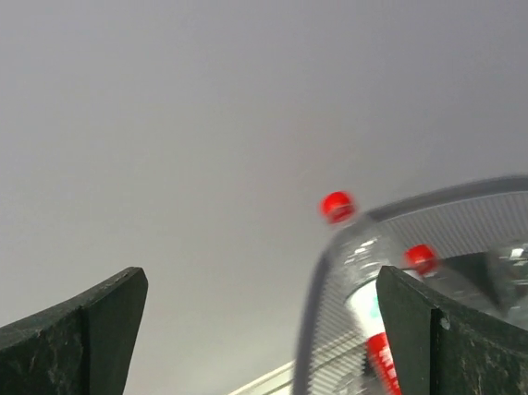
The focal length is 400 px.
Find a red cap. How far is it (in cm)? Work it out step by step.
Location: (338, 208)
Opposite edges: (323, 214), (352, 199)
Span in the image = √((352 − 323)² + (214 − 199)²) = 33 px
Actual span ≈ 3.1 cm
Distance = focal length × actual span ÷ span in the image = 400 × 3.1 ÷ 33 = 37.6 cm
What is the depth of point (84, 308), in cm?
10.2
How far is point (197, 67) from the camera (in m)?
0.35
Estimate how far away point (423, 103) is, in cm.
39.9
